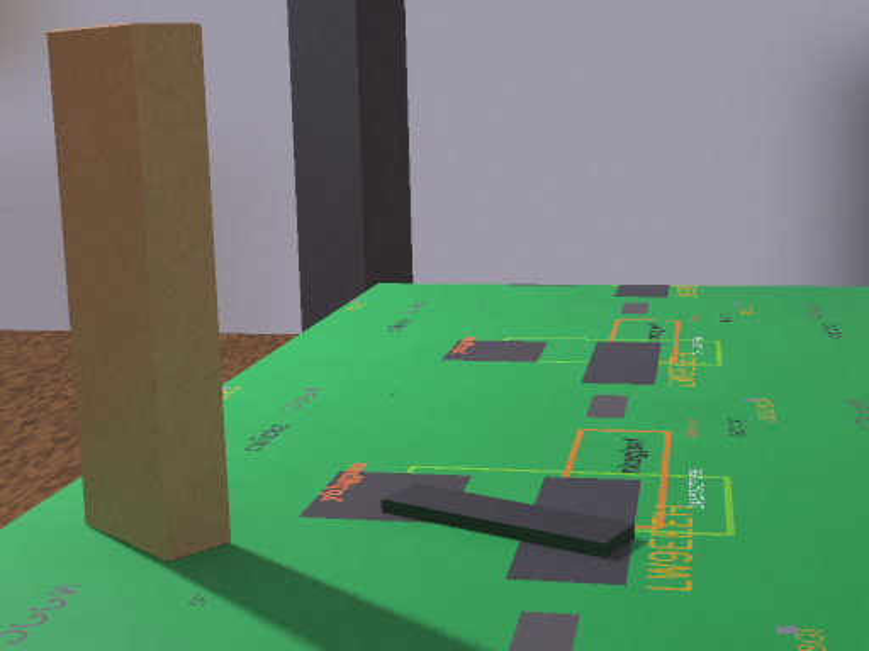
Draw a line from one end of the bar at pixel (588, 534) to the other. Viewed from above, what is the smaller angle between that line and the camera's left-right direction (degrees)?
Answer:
34
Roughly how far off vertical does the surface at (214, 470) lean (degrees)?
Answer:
0
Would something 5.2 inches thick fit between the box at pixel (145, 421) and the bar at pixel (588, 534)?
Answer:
no
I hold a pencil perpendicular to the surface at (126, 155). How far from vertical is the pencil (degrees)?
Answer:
90
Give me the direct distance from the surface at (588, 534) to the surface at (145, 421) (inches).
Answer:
7.2
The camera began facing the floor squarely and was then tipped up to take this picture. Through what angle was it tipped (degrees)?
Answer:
79
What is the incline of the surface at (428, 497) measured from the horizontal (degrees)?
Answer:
0
